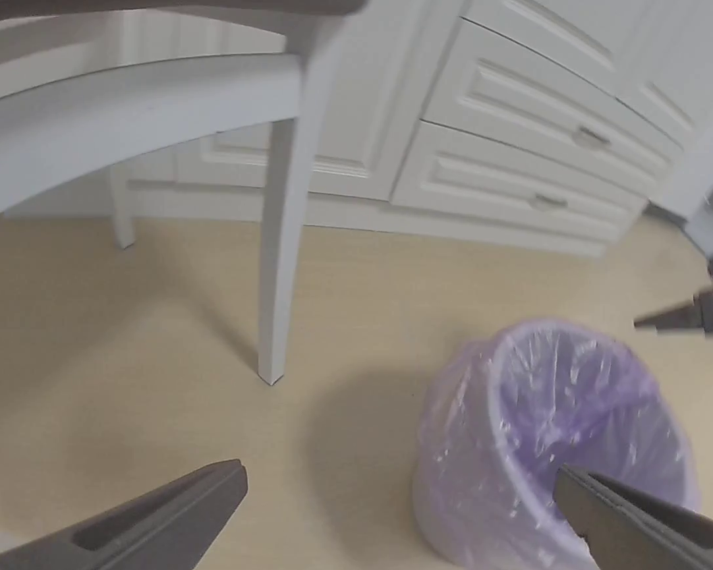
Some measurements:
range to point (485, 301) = 67 centimeters
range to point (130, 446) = 34 centimeters
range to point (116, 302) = 47 centimeters
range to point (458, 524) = 23 centimeters
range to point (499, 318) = 64 centimeters
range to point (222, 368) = 44 centimeters
